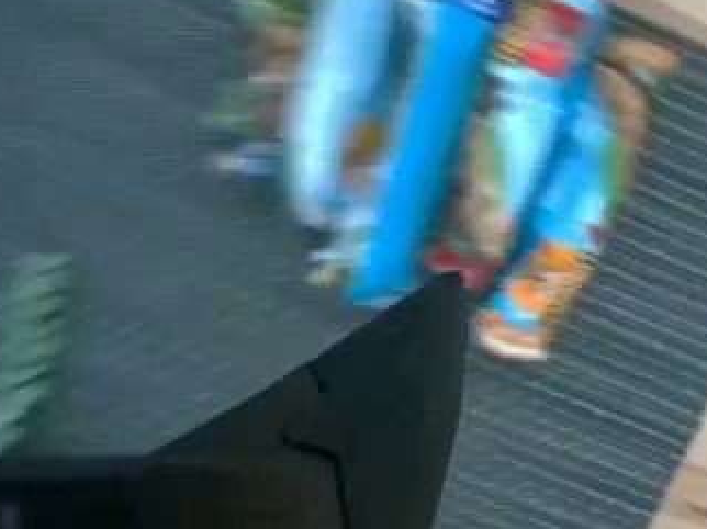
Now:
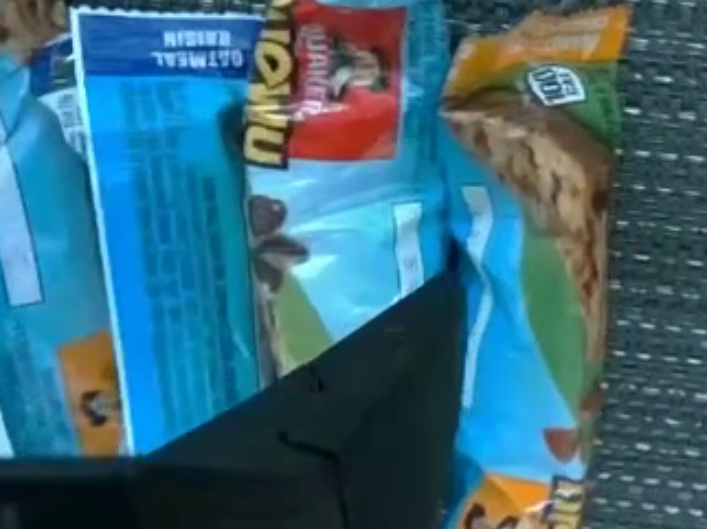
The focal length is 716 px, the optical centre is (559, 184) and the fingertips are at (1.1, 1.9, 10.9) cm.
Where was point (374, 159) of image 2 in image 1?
[557, 77]
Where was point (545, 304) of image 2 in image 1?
[608, 165]
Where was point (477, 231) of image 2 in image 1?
[582, 126]
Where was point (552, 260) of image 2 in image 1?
[618, 146]
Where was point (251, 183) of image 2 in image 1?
[496, 68]
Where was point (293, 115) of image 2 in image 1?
[527, 46]
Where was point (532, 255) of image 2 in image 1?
[608, 141]
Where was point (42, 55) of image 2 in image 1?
out of view
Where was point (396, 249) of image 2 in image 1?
[545, 124]
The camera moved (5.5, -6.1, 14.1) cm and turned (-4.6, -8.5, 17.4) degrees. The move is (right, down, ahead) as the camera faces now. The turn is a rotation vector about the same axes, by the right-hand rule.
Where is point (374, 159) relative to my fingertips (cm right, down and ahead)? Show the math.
In image 1: (557, 77)
Lens distortion: small
With the camera's turn undone = (557, 77) rotated by (4.6, 8.5, -17.4) degrees = (621, 7)
Parallax in x = 621 - 374 = 247 px
Pixels from centre = 621 - 559 = 62 px
Depth = (focal length · move right - pixels from centre · move ahead) / parallax = (716 · 5.5 - 62 · 14.1) / 247 = (3938 - 874.2) / 247 = 3063.8 / 247 = 12.4 cm
Right of the camera = (x - centre x) · depth / focal length = (374 - 559) · 12.4 / 716 = -3.2 cm
Down from the camera = (y - centre y) · depth / focal length = (159 - 184) · 12.4 / 716 = -0.4 cm
From the fingertips = (right, down, depth) - fingertips = (-3.2, -0.4, 12.4) - (1.1, 1.9, 10.9) = (-4.3, -2.3, 1.5) cm
Would closing now pinch that exact spot? no
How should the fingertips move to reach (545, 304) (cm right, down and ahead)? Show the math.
In image 1: (608, 165)
Lens distortion: small
With the camera's turn undone = (608, 165) rotated by (4.6, 8.5, -17.4) degrees = (699, 76)
Parallax in y = 76 - 304 = -228 px
Pixels from centre = 76 - 184 = -108 px
Depth = (focal length · move down - pixels from centre · move ahead) / parallax = (716 · (-6.1) - (-108) · 14.1) / (-228) = (-4367.6 - (-1522.8)) / (-228) = -2844.8 / (-228) = 12.5 cm
Right of the camera = (x - centre x) · depth / focal length = (545 - 559) · 12.5 / 716 = -0.2 cm
Down from the camera = (y - centre y) · depth / focal length = (304 - 184) · 12.5 / 716 = 2.1 cm
From the fingertips = (right, down, depth) - fingertips = (-0.2, 2.1, 12.5) - (1.1, 1.9, 10.9) = (-1.3, 0.2, 1.6) cm
Would closing now pinch that exact spot? maybe
